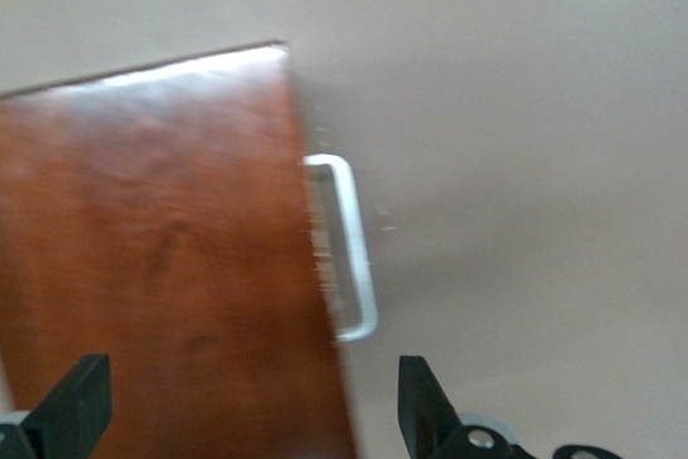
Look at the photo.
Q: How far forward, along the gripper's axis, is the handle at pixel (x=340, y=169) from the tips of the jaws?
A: 41.1 cm
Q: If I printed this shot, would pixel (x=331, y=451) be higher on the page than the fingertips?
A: no
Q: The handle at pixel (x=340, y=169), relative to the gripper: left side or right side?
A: right
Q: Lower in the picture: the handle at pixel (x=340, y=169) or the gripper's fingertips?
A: the gripper's fingertips
